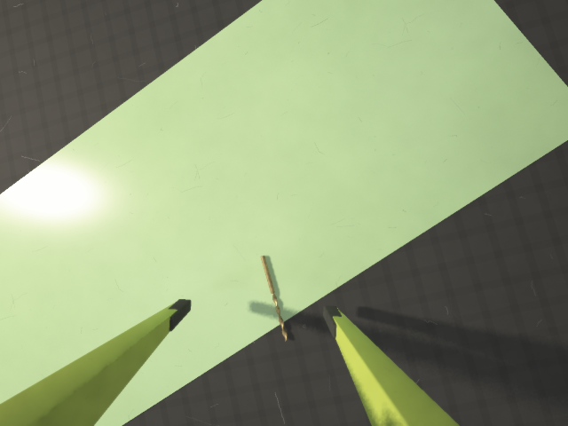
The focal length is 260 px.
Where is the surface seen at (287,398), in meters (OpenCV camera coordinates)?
(0.002, 0.128, 0.182)

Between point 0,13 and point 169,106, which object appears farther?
point 0,13

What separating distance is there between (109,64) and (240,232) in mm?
172

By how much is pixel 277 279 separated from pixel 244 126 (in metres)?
0.113

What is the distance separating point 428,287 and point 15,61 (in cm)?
36.8

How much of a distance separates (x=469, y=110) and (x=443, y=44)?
4.9 centimetres

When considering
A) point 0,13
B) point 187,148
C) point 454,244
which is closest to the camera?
point 454,244

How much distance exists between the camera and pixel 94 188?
8.11 inches

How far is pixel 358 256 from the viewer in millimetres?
181

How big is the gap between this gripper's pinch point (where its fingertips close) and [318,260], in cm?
5.1

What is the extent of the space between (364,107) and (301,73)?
5.2 centimetres

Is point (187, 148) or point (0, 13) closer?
point (187, 148)

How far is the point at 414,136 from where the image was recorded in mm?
181

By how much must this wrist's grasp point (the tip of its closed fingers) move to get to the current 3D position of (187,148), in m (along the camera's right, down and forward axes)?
(-0.056, -0.108, 0.033)

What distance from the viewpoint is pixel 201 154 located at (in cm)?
19.7

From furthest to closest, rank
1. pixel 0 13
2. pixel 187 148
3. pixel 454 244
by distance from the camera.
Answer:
pixel 0 13 > pixel 187 148 > pixel 454 244

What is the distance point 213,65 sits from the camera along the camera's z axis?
20.0cm

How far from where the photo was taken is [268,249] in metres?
0.188

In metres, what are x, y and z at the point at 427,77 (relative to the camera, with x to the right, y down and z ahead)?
(0.098, -0.093, 0.182)

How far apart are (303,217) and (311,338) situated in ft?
0.273

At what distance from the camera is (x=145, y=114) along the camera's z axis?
0.670 ft

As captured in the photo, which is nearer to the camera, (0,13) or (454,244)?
(454,244)

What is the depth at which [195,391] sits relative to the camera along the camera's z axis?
0.621 ft

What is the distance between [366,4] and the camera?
0.189 m

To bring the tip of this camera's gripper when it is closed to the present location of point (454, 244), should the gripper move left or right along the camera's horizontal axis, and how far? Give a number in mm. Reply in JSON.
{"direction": "right", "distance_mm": 129}

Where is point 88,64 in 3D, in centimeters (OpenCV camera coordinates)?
(-15.7, -12.0, 21.3)
